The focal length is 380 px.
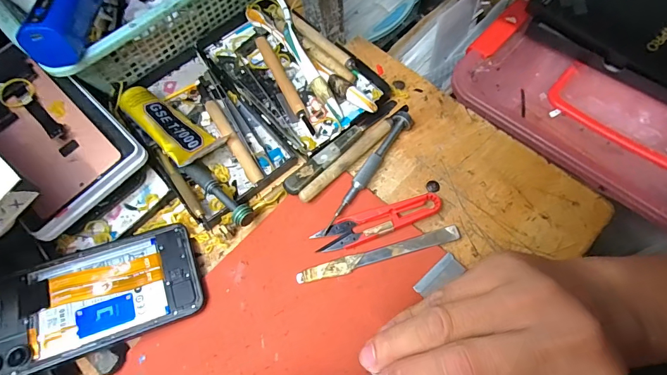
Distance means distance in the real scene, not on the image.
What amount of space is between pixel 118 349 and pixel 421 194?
0.855 feet

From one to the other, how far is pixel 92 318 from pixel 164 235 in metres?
0.074

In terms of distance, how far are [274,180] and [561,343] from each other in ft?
0.805

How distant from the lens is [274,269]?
11.68 inches

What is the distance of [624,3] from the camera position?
1.207 ft

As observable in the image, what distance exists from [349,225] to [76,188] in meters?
0.210

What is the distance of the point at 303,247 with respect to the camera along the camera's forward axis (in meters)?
0.300

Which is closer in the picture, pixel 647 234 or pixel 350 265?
pixel 350 265

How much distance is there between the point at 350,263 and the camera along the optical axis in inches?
11.48

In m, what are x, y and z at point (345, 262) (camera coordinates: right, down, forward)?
(0.009, 0.058, 0.292)

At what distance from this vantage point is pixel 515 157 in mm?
324

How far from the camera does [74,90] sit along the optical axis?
32.2cm

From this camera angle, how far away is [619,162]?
0.353m

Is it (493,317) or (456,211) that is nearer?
(493,317)

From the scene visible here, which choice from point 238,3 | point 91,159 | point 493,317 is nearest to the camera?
point 493,317

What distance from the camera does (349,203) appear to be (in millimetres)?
310

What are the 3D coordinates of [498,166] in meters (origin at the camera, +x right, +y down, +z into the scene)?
(0.140, -0.017, 0.322)

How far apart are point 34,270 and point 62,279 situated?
23 mm

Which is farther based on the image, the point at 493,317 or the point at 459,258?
the point at 459,258

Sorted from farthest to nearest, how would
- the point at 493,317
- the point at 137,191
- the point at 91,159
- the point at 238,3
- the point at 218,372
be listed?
the point at 238,3 → the point at 137,191 → the point at 91,159 → the point at 218,372 → the point at 493,317

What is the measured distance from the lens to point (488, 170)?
0.322 metres

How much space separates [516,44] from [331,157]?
255mm

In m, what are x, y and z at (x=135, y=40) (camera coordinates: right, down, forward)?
(-0.175, -0.130, 0.335)
